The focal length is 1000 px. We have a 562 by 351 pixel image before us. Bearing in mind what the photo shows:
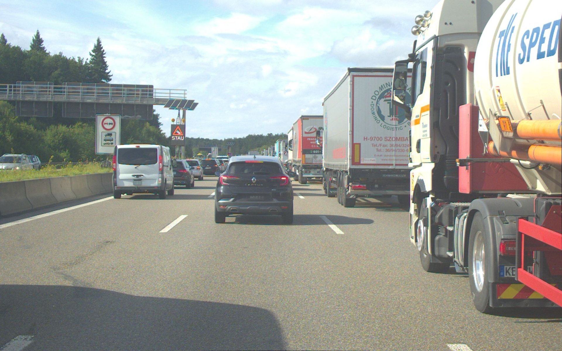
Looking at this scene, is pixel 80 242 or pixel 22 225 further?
pixel 22 225

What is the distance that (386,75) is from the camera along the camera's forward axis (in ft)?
91.6

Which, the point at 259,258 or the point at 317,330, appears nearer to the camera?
the point at 317,330

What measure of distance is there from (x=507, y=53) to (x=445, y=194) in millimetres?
3283

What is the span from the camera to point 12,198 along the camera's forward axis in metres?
26.6

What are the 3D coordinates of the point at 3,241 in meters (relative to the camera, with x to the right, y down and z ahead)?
(-4.90, 1.22, 17.80)

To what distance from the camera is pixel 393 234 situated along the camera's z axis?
65.3 feet

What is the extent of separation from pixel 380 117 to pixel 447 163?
50.2 ft

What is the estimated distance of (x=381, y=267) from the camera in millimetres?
13971

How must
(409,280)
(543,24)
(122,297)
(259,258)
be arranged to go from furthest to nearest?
1. (259,258)
2. (409,280)
3. (122,297)
4. (543,24)

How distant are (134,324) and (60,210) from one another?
61.5 feet

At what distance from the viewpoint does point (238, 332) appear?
8.70m

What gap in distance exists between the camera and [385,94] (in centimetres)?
2786

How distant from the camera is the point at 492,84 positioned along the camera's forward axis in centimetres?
1001

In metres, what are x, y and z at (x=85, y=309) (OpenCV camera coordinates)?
(-1.92, 1.35, 9.96)

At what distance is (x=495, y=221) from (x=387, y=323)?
1.35 metres

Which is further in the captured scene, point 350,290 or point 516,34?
point 350,290

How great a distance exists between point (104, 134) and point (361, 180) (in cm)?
2427

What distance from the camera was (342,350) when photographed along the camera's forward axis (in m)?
7.98

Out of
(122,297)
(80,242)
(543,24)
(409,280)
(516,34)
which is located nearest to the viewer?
(543,24)

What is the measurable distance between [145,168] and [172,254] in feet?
66.4

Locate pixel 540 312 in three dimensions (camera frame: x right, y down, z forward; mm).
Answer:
(2363, 1265, 9077)

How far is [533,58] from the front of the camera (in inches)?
340
